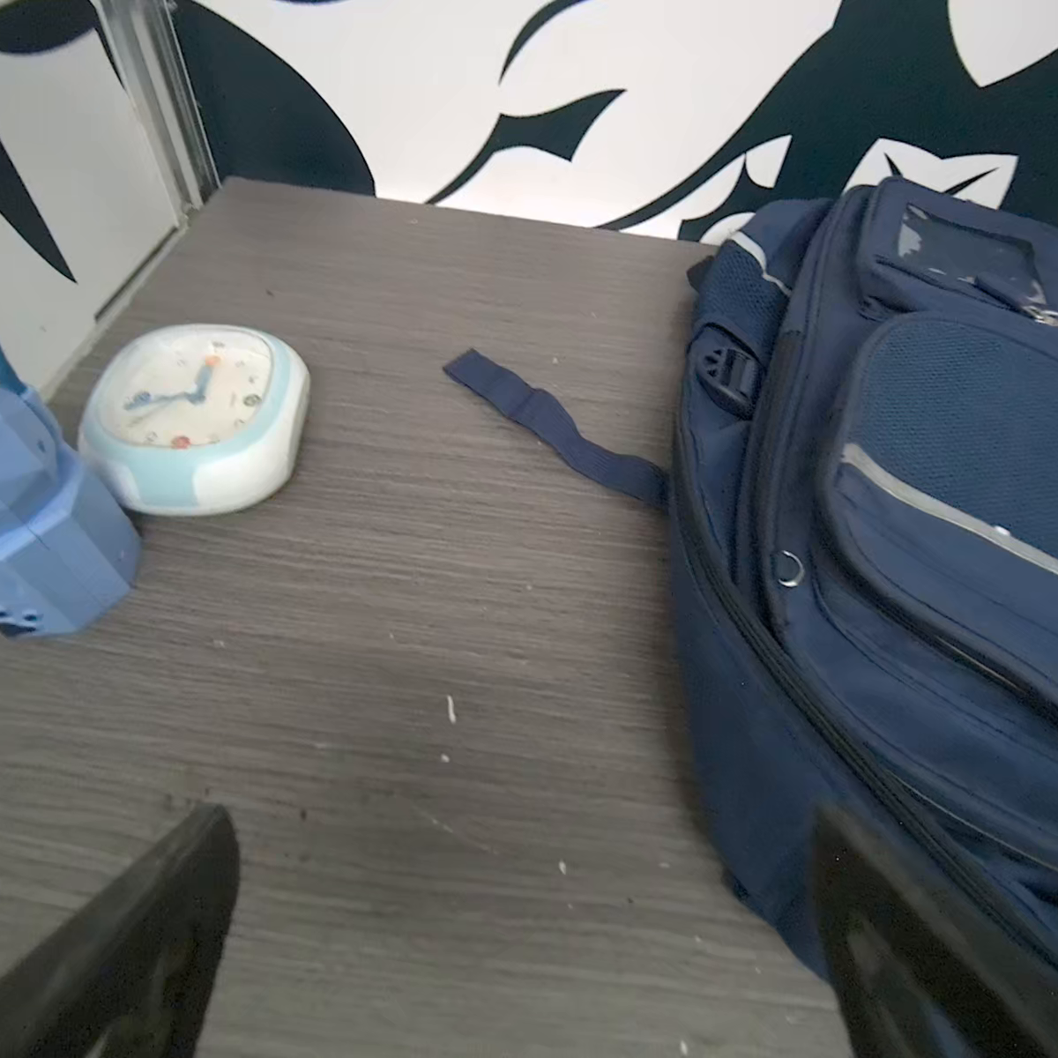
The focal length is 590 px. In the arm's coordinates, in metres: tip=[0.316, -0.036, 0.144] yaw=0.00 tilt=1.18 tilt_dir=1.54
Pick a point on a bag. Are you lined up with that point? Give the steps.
Bag: pixel (1009, 575)
Going straight down, the gripper lands at: (474, 958)
Gap right in the image ≈ 0.179 m
Gap up in the image ≈ 0.093 m
Image right, in the arm's axes = (cos(yaw), sin(yaw)) = (cos(0.00), sin(0.00)) = (1.000, 0.000)
Image up, in the arm's axes = (-sin(yaw), cos(yaw)) = (0.000, 1.000)
Move = gap right * image right + gap up * image up = 0.179 * (1.000, 0.000) + 0.093 * (0.000, 1.000) = (0.179, 0.093) m
Target = tip + move = (0.316, -0.036) + (0.179, 0.093) = (0.495, 0.057) m
Distance to move = sqrt(0.179^2 + 0.093^2) = 0.202 m
Lined up (within 0.02 m)? 0.202 >= 0.02, so no
